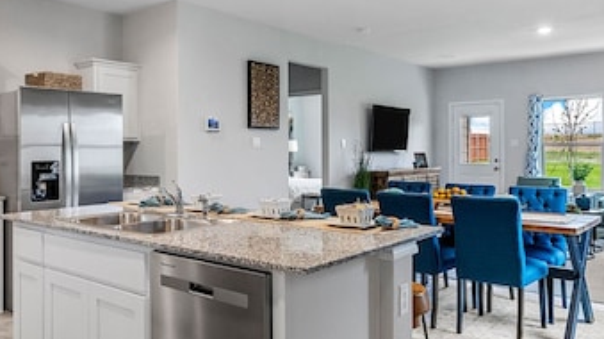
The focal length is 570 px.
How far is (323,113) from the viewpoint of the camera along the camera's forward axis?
7.58 metres

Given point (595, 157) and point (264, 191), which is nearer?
point (264, 191)

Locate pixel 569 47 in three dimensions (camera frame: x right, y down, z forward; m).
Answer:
(3.66, -1.68, 8.31)

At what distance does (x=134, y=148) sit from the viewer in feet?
18.4

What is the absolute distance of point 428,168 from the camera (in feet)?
30.9

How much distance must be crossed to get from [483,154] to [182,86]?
20.4ft

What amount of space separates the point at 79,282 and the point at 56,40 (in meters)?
3.41

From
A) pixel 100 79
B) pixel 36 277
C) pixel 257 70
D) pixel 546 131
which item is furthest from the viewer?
pixel 546 131

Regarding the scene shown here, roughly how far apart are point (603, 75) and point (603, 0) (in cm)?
341

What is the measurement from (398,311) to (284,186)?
443 cm

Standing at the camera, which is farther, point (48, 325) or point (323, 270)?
point (48, 325)

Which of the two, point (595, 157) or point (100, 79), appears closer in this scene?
point (100, 79)

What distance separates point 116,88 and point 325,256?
4026mm

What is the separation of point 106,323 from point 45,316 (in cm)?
57

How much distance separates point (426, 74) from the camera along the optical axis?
1010 cm

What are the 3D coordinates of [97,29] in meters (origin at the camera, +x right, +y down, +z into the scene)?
(-2.04, -1.38, 5.51)

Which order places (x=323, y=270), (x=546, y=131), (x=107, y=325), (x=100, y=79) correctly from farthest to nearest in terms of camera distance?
(x=546, y=131)
(x=100, y=79)
(x=107, y=325)
(x=323, y=270)

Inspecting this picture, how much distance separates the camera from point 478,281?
3.91 metres

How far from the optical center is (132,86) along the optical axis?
17.9ft

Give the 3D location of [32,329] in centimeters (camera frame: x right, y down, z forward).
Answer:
(-140, 83, 282)

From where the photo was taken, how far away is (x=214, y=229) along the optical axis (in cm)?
256

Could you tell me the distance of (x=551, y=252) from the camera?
4222 millimetres

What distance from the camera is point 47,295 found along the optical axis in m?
2.69
